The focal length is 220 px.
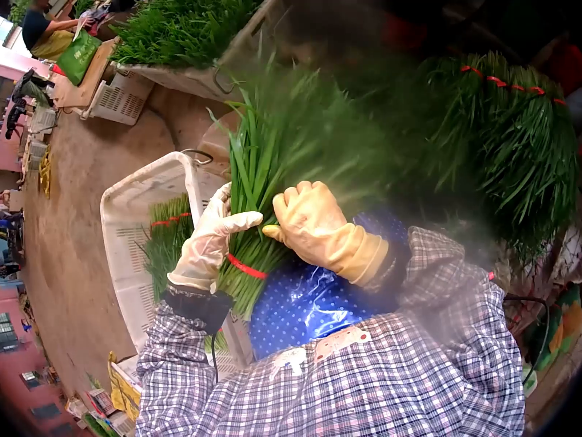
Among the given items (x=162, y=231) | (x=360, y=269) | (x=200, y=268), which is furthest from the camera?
(x=162, y=231)

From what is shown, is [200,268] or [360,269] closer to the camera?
[360,269]

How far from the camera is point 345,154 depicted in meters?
0.34

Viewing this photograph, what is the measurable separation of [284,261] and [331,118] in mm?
257

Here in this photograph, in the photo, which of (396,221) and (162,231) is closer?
(396,221)

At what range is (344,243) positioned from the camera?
0.26 meters

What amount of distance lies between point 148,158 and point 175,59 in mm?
680

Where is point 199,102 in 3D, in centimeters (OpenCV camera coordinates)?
(-40.1, -51.0, 83.1)

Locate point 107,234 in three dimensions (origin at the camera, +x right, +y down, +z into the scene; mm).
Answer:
(-619, 66, 568)

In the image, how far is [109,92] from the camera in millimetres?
657

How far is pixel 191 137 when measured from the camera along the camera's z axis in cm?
84.8

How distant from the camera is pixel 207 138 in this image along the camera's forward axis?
0.75 metres

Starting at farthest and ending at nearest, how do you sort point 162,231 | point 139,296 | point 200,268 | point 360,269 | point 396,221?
point 162,231 → point 139,296 → point 396,221 → point 200,268 → point 360,269

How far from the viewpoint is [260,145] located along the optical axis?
30.6 centimetres

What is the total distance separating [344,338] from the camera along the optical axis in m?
0.22

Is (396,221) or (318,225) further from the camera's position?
(396,221)

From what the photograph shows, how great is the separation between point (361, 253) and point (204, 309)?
0.23 m

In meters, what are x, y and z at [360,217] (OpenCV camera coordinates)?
(0.122, 0.000, 0.380)

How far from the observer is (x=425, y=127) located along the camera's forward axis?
433 millimetres

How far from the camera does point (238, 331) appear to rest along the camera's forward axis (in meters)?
0.51

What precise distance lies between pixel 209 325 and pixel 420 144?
570 millimetres

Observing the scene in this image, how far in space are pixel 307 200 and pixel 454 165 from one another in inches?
16.04

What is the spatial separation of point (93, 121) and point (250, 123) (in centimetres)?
175.0
